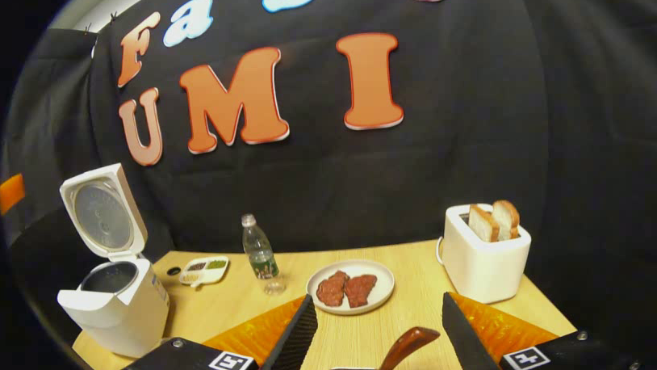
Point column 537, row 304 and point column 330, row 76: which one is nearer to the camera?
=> point column 537, row 304
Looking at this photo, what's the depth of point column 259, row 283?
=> around 22.5 in
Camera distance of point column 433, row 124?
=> around 24.8 in
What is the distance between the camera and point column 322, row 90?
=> around 25.5 in
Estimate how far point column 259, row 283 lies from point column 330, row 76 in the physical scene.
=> around 24.5 in
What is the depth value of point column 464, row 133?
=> around 24.5 in
